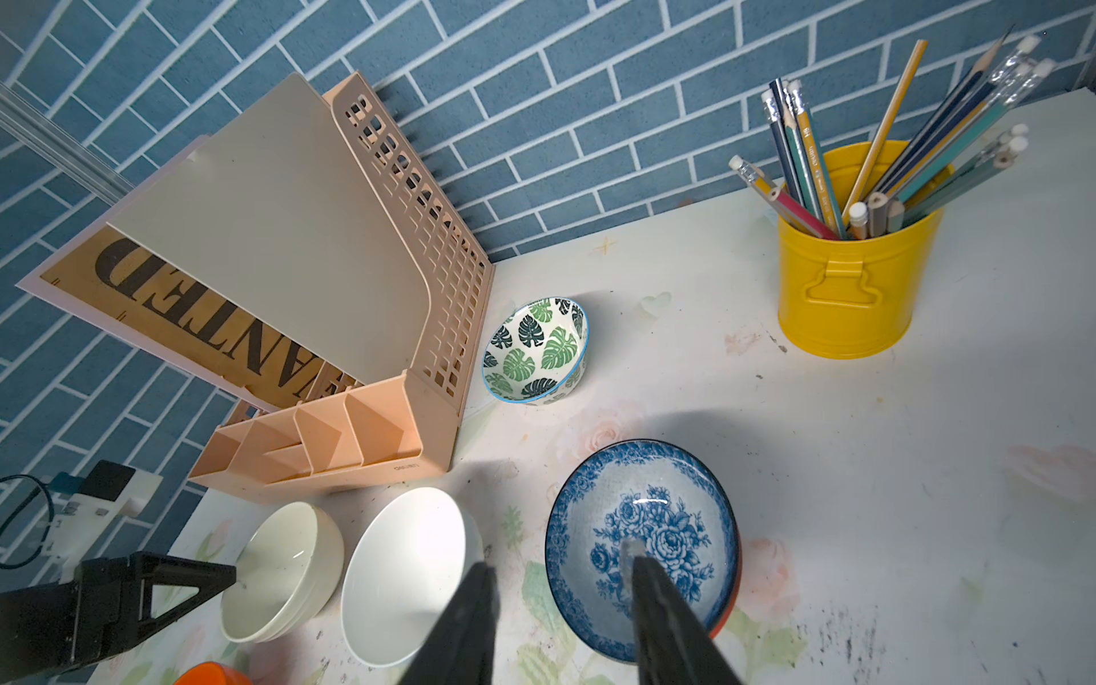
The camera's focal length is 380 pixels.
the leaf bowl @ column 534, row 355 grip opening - 0.108 m
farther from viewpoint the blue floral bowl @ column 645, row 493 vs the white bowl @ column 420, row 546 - The white bowl
